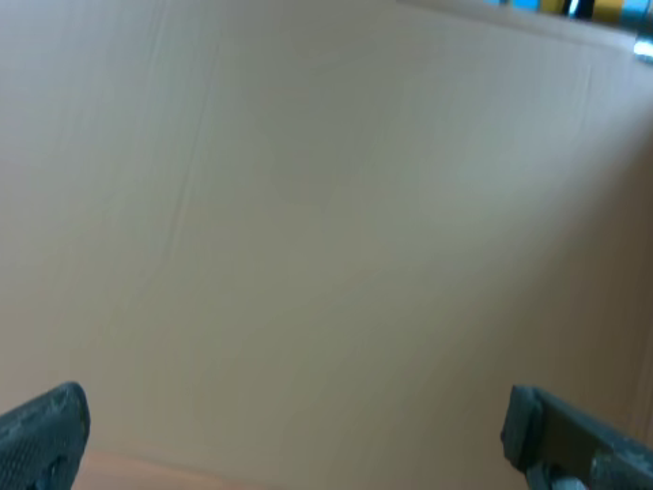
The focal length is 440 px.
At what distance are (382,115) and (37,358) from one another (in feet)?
2.003

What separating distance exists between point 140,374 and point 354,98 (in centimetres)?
50.1

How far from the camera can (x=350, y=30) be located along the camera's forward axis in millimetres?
628

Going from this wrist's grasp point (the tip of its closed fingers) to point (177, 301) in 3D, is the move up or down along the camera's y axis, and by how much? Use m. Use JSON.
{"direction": "down", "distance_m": 0.046}

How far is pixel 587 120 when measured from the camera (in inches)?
25.29

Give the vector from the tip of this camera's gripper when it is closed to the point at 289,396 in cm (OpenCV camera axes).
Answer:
(-4.9, 18.3, 53.6)

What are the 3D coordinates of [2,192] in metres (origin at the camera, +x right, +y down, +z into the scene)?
(-0.471, -0.076, 0.613)

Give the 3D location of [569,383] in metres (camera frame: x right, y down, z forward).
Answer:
(0.347, 0.197, 0.645)

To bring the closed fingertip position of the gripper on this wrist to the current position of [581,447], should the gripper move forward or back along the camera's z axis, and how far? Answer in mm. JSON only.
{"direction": "back", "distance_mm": 19}

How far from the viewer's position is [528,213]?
0.640 m

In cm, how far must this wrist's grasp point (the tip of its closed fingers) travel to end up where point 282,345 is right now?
54.8

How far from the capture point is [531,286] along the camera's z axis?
0.641 m

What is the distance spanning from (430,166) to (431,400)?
334mm

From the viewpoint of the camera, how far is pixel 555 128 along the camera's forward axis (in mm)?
641

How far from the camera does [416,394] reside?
0.637m

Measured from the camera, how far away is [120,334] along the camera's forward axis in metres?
0.621

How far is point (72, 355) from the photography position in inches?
24.36

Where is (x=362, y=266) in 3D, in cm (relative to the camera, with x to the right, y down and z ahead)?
(5.0, 3.0, 63.2)

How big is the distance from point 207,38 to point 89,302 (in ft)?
1.366

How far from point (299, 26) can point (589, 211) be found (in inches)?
19.30

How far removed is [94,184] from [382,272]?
433 millimetres

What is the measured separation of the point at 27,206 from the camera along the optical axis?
24.17 inches
